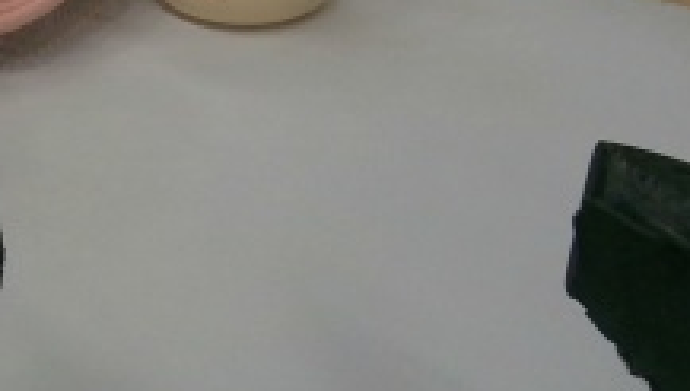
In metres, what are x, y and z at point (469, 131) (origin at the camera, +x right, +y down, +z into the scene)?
(0.048, -0.026, 0.287)

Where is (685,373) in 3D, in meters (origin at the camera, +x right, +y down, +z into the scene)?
(0.036, 0.019, 0.084)

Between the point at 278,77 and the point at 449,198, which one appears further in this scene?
the point at 278,77

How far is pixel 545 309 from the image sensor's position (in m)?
0.22

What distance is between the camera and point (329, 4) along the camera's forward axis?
36.3 cm

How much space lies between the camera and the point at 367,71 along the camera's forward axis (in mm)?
314

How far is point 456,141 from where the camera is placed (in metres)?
0.28

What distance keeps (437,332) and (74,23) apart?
9.04 inches

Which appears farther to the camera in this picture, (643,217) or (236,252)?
(236,252)

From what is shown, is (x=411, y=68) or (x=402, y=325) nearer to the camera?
(x=402, y=325)

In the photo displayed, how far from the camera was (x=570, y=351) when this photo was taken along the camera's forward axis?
211 millimetres

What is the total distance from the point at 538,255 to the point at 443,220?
31 mm

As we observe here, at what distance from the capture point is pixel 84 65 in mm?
293

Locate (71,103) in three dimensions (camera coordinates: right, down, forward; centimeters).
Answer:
(-11.3, -3.8, 27.0)

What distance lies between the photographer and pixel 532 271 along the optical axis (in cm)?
23.2

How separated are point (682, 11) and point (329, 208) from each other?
26.0cm

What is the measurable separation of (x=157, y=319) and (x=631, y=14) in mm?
306

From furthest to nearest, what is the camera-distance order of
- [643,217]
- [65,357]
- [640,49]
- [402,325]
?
[640,49] → [402,325] → [65,357] → [643,217]

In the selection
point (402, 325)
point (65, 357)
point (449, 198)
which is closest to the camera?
point (65, 357)

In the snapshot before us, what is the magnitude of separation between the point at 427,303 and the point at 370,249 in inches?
1.02

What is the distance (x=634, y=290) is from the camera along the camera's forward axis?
0.292 ft

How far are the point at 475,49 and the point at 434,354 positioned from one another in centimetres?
18.3

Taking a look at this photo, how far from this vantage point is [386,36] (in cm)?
34.2
